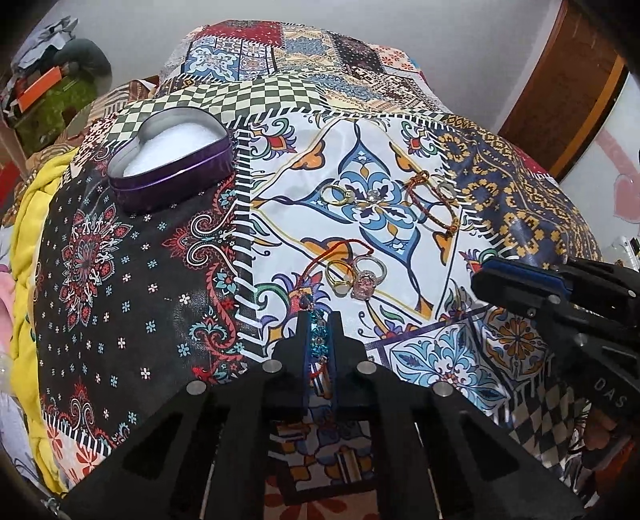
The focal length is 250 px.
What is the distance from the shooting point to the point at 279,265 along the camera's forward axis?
13.6 cm

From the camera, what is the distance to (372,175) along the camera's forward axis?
0.639 feet

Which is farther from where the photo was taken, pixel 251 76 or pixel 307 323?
pixel 251 76

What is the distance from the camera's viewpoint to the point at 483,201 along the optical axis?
7.86 inches

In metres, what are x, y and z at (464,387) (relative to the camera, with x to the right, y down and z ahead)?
(0.081, 0.073, 0.107)

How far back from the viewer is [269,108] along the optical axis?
195 mm

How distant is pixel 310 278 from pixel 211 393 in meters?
0.083

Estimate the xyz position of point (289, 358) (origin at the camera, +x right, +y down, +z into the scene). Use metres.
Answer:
(-0.012, 0.037, 0.085)

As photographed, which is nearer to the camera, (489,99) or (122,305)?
(122,305)

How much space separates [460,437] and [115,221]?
0.746 feet

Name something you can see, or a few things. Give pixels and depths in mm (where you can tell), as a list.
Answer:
- blue beaded bracelet (318, 340)
- patchwork cloth (120, 280): 109 mm
- wooden door (568, 80)
- yellow blanket (24, 248)
- purple heart-shaped tin (172, 168): 130 mm

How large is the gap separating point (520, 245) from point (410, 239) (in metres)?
0.098

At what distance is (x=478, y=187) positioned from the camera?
21.0 cm

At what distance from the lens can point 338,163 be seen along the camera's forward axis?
189 mm

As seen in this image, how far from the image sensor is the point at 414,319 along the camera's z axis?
13.1cm

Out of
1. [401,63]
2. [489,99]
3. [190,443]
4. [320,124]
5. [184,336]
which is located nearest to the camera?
[190,443]

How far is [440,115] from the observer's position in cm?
31.2

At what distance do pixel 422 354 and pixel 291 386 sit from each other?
8.1 centimetres
